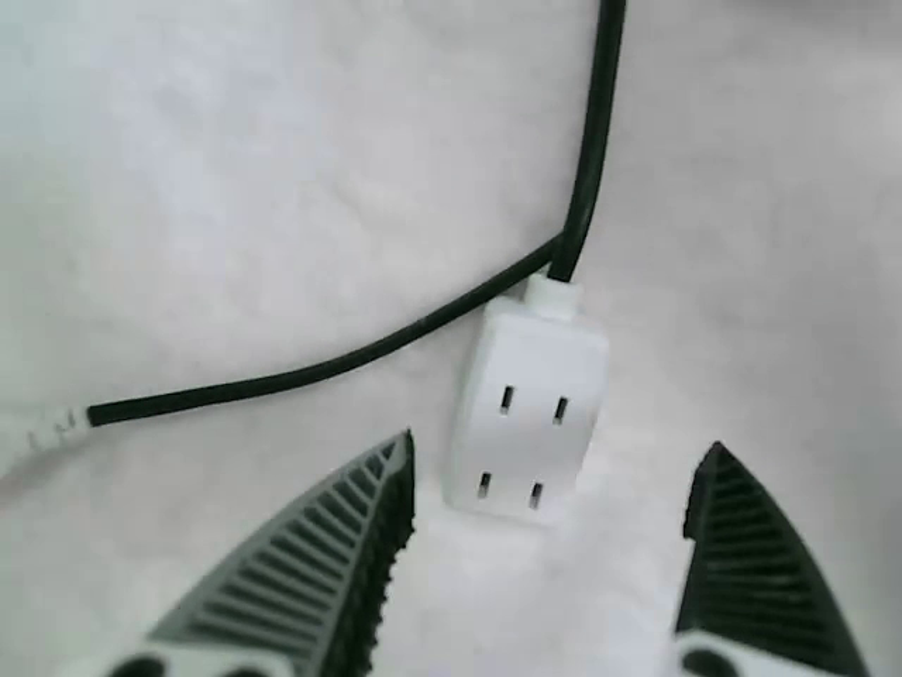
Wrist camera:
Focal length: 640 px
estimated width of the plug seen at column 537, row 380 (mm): 31
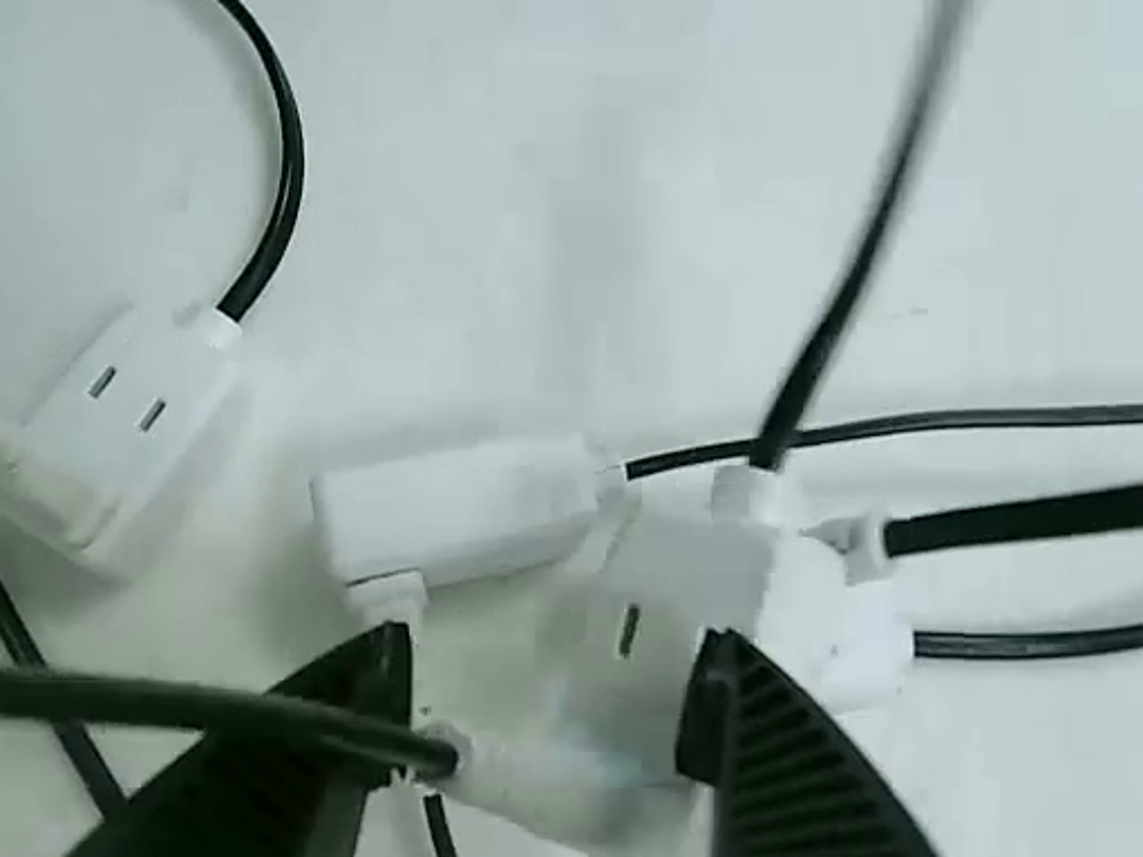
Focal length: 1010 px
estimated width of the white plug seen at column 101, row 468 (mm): 34
